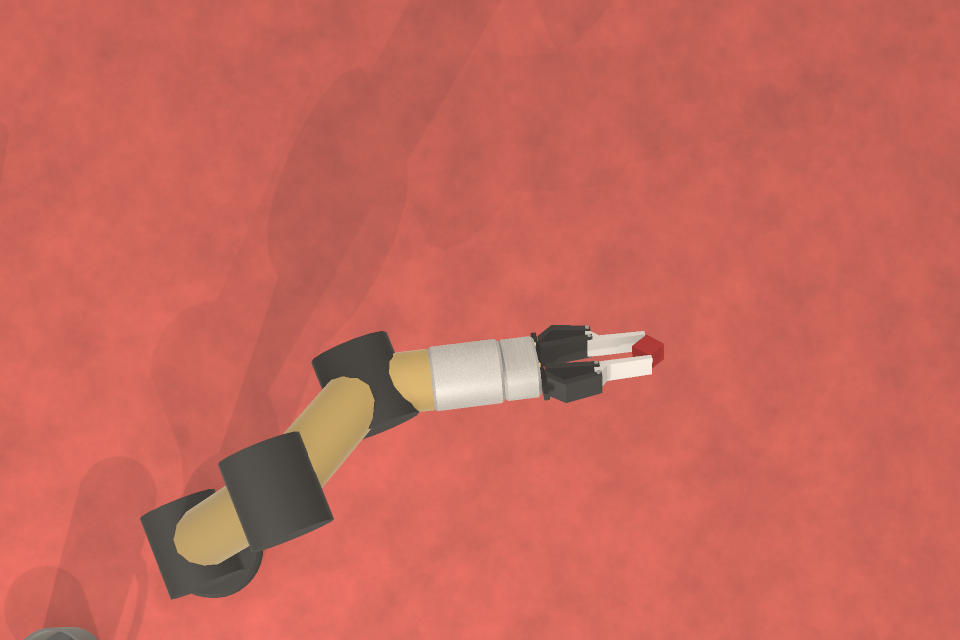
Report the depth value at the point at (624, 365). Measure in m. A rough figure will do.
About 2.0 m.
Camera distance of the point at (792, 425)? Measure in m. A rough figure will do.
About 2.2 m.
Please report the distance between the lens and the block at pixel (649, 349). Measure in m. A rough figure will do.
About 2.0 m.
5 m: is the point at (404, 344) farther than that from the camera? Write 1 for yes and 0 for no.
0
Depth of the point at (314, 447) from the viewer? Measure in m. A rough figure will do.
About 1.9 m.
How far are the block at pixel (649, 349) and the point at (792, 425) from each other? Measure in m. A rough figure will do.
About 0.3 m.
